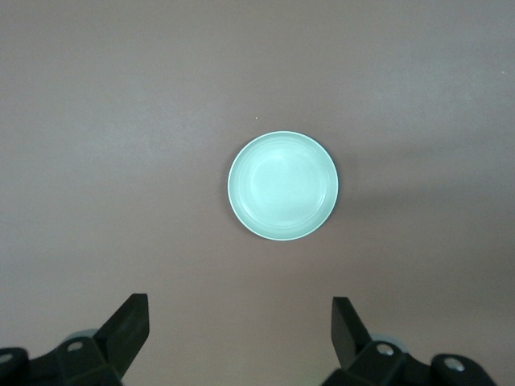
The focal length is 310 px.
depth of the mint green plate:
53.2 centimeters
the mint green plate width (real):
18.1 centimeters
